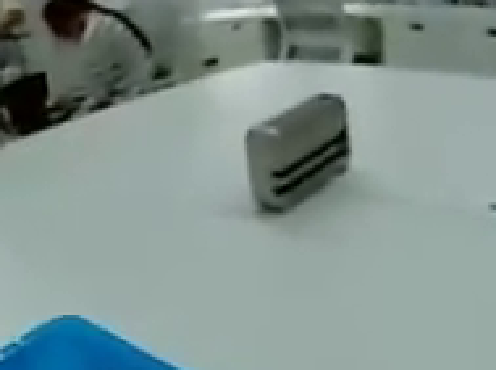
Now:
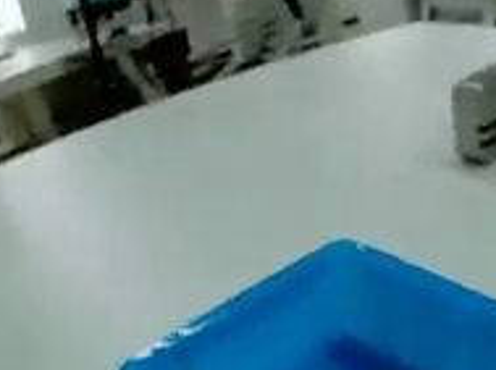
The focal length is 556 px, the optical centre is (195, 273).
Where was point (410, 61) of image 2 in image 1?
[235, 106]
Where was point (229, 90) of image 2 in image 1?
[53, 140]
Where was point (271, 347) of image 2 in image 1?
out of view
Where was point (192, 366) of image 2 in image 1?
out of view
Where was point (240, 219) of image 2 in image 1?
[20, 281]
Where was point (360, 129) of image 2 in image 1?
[165, 179]
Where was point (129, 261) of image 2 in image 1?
out of view
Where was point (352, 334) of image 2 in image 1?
out of view
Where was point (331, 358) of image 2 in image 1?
out of view
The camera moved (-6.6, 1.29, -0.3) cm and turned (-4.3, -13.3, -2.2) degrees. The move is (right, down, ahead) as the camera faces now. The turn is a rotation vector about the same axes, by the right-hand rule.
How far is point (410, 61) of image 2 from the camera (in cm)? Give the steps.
Match in image 1: (235, 106)
Lens distortion: too large to triangulate
Estimated depth ~ 73.8 cm
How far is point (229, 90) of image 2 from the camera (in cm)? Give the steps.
Match in image 1: (53, 140)
Lens distortion: too large to triangulate
Estimated depth ~ 77.2 cm
